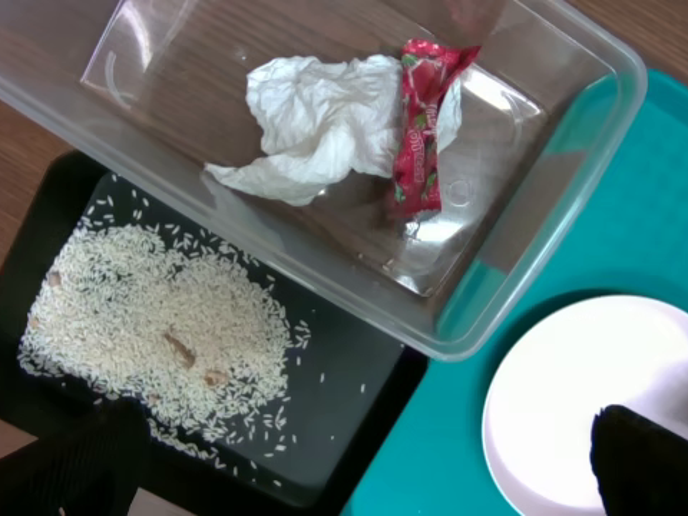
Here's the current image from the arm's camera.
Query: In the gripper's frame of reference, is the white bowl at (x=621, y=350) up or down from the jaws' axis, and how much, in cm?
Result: For the arm to point straight at the white bowl at (x=621, y=350), its up/down shift in gripper coordinates is 13.7 cm down.
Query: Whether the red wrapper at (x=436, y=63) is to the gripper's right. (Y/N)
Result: Y
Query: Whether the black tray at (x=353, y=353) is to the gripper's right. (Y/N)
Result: N
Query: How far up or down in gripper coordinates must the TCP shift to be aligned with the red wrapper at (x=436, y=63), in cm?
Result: Go 5.4 cm up.
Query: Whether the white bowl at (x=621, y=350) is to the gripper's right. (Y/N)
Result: Y
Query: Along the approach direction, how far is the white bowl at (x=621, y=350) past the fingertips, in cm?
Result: About 20.6 cm.
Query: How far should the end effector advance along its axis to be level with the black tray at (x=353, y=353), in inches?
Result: About 8.1 in, forward only.
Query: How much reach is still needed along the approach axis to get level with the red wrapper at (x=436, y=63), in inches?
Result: Close to 10.0 in.
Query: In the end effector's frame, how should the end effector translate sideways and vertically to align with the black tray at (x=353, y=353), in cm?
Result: Move the gripper 1.5 cm left and 14.0 cm down.
